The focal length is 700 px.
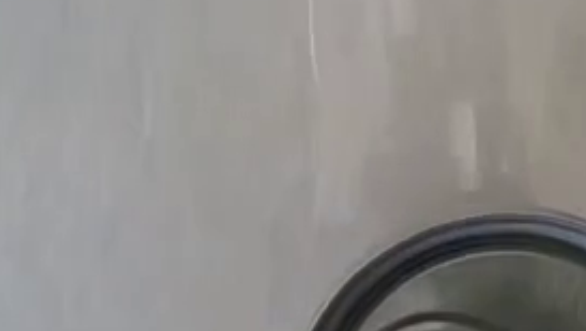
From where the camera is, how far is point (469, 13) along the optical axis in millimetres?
207

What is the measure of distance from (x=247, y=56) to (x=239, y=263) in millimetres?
61

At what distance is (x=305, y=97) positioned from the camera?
214mm

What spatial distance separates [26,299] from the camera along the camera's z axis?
0.23 m

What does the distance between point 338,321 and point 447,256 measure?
0.02 metres

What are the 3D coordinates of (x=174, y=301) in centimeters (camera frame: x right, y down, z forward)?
(-3.5, 4.2, 21.8)

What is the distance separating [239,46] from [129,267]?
7.4 centimetres

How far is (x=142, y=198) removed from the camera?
22.0cm

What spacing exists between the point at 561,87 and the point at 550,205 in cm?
3.5

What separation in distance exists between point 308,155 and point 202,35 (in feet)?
0.15

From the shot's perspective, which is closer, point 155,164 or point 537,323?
point 537,323

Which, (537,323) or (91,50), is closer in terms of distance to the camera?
(537,323)

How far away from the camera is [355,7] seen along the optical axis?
0.696 ft

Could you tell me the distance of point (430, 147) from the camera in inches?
8.16

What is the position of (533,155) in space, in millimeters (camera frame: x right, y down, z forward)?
(72, -3, 202)

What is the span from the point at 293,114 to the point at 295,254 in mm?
42

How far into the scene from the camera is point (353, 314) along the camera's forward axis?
0.280ft

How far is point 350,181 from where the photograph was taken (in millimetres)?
211

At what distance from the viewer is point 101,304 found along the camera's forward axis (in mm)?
222

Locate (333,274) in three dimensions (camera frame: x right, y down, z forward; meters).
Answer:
(0.013, 0.033, 0.210)

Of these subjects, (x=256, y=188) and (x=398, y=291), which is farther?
(x=256, y=188)
